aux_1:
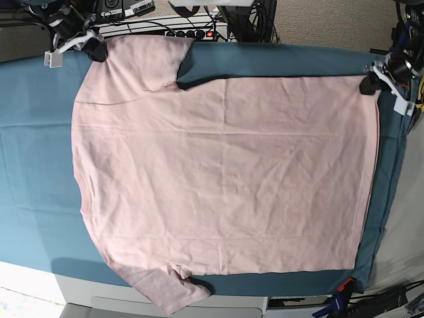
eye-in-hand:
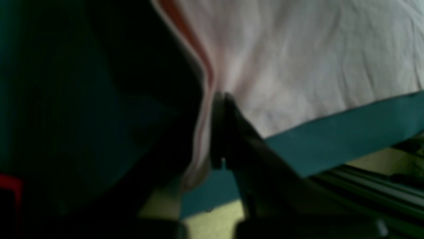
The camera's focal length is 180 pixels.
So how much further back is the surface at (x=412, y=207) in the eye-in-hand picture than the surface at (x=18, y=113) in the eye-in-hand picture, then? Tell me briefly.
By about 14.7 cm.

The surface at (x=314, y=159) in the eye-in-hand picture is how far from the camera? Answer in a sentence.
The surface at (x=314, y=159) in the eye-in-hand picture sits about 17.6 cm away.

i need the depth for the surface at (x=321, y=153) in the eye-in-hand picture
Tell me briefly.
Roughly 17.8 cm.

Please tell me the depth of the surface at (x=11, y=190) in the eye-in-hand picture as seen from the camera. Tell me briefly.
Maybe 8.3 cm.

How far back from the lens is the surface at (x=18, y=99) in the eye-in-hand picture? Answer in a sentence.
It's about 8.2 cm away.

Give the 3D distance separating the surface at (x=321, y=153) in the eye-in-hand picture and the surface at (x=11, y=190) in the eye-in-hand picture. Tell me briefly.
approx 22.2 cm

